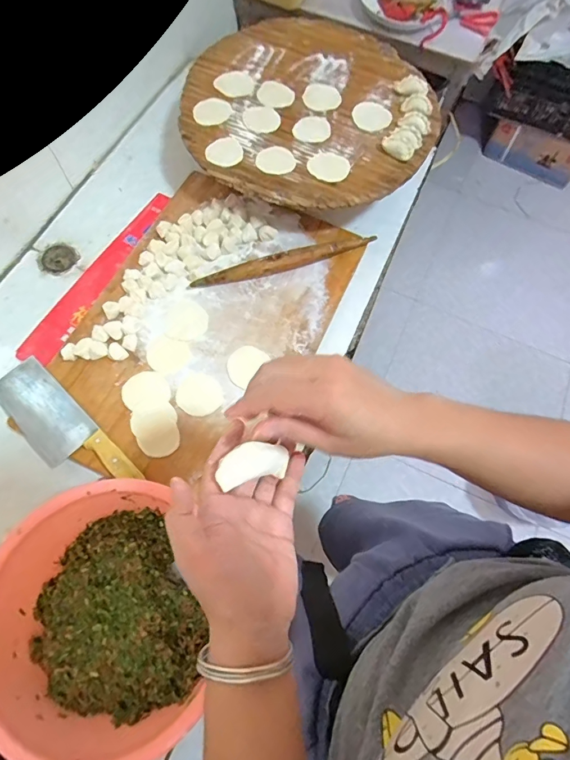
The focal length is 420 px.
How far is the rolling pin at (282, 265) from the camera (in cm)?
73.3
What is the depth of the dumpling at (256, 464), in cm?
32.3
